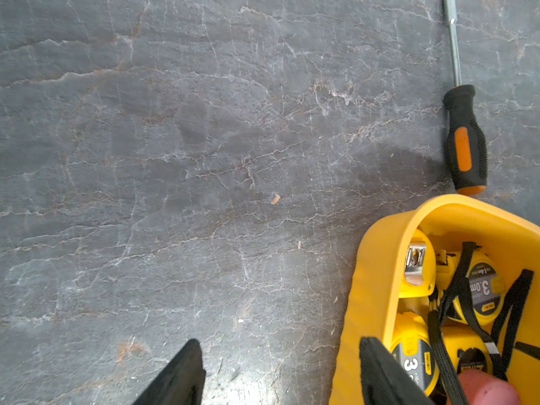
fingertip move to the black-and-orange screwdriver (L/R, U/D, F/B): Right 168 mm, up 42 mm, forward 165 mm
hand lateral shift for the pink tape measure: Right 156 mm
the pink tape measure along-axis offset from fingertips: 43 mm
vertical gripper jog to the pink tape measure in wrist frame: Down 113 mm
